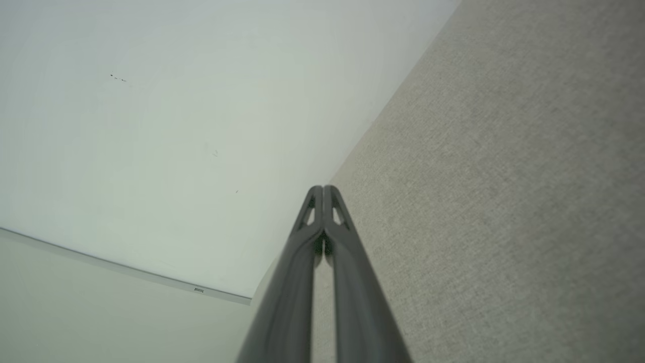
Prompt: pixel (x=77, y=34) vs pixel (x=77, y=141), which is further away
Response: pixel (x=77, y=141)

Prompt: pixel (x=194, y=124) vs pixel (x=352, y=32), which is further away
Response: pixel (x=194, y=124)

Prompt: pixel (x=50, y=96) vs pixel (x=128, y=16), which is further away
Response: pixel (x=50, y=96)

